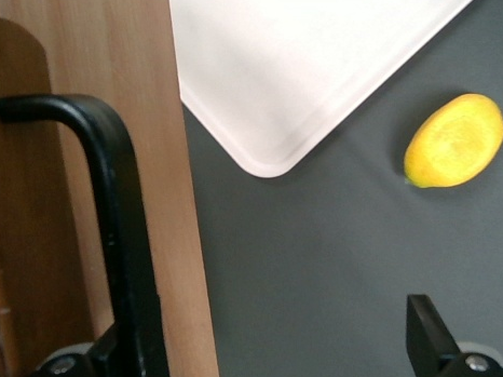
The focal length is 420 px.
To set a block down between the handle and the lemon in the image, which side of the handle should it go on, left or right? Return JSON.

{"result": "right"}

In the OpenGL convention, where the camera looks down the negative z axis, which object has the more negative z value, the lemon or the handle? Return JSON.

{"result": "the lemon"}

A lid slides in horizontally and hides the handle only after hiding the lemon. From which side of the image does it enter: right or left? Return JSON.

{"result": "right"}

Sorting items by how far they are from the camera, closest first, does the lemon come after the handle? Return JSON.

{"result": "yes"}

